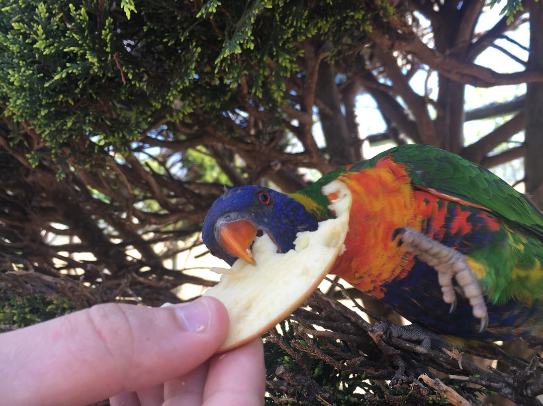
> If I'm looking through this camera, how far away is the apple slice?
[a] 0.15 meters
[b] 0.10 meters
a
